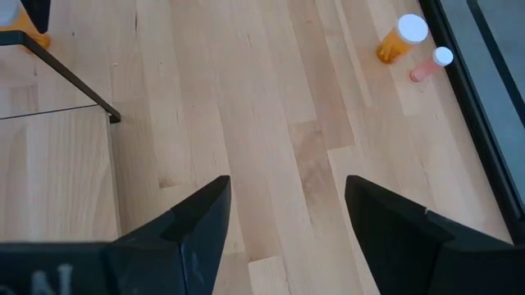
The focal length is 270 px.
Work out how far left or right the white cap at (413, 28) is from the claw.
Right: 20.1 cm
What is the two-direction offset between the gripper axis and the orange bottle at (15, 20)?
Left: 31.4 cm; up: 8.6 cm
please estimate depth for the orange bottle at (15, 20)
32.3 cm
Tell me whether the white cap at (413, 28) is above or below the gripper axis in the wrist view, and how far.
Up: 8.2 cm
